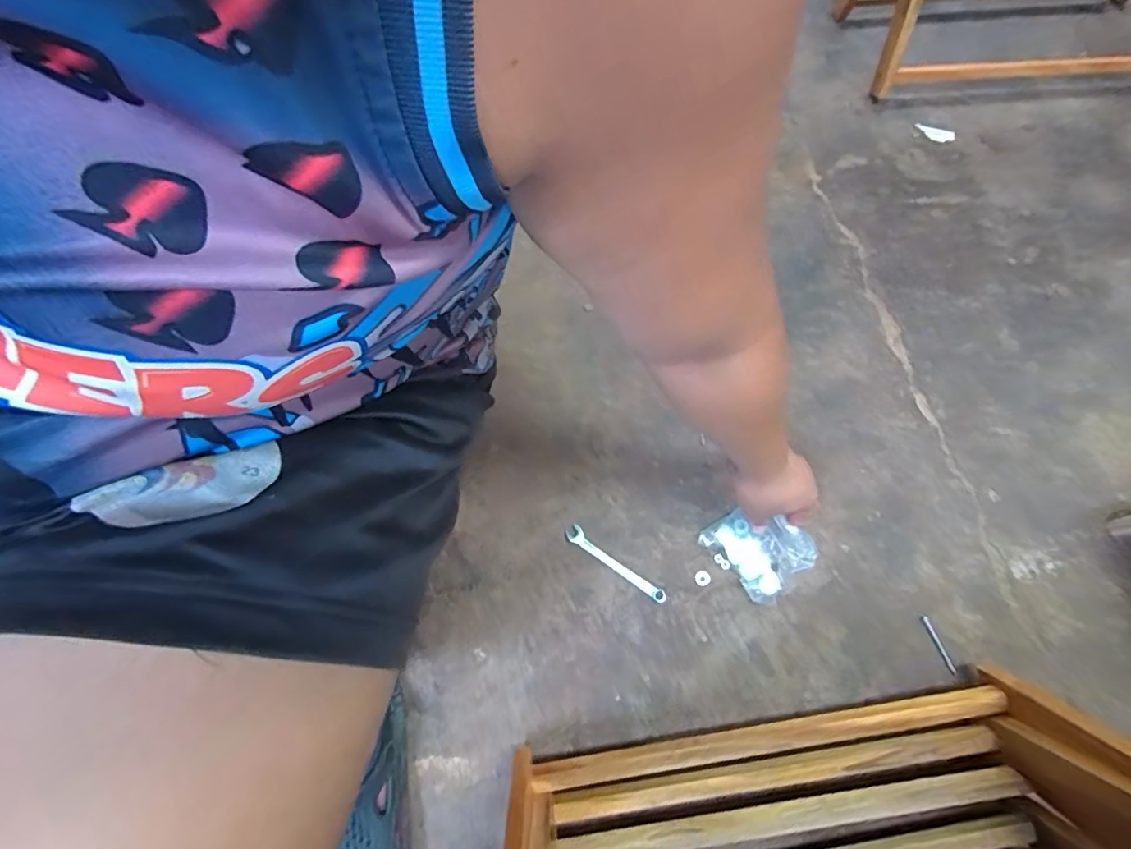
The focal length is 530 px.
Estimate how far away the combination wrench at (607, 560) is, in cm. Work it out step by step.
Edges: (568, 529), (664, 603)
Actual size across the view ≈ 15.1 cm
Size in the image = √((664 − 568)² + (603 − 529)²) = 121 px
Depth = focal length × actual size / size in the image = 530 × 15.1 / 121 = 66.1 cm
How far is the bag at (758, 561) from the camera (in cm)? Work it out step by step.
Edges: (723, 516), (788, 589)
Actual size across the view ≈ 12.0 cm
Size in the image = √((788 − 723)² + (589 − 516)²) = 98 px
Depth = focal length × actual size / size in the image = 530 × 12.0 / 98 = 64.9 cm
